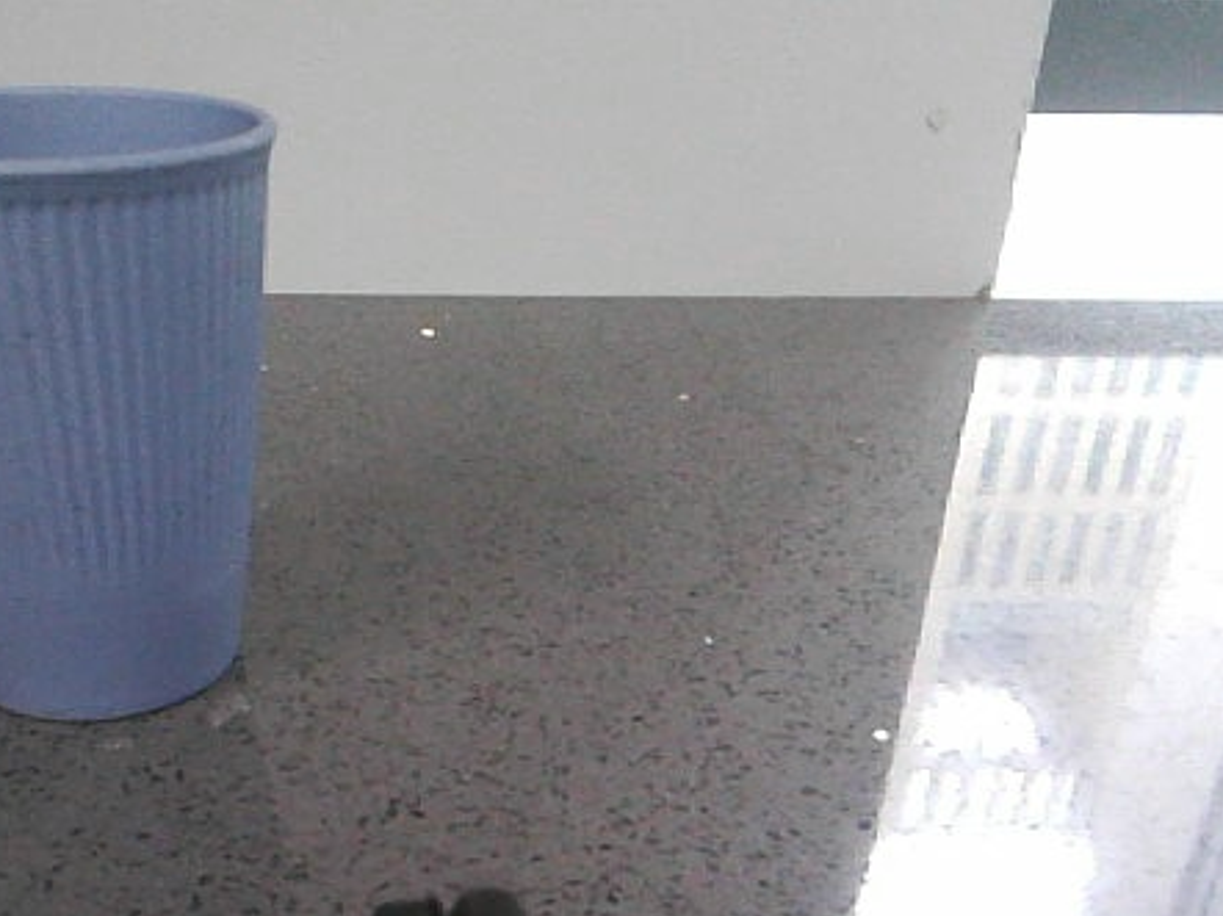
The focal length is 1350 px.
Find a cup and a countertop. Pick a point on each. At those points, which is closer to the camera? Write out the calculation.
Cup: at (51, 410), depth: about 22.0 cm
Countertop: at (618, 632), depth: about 30.7 cm
Compare the depths: 22.0 < 30.7
Closer to the camera: cup
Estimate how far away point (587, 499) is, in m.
0.375
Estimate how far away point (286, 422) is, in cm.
42.3
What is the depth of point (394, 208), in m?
0.527
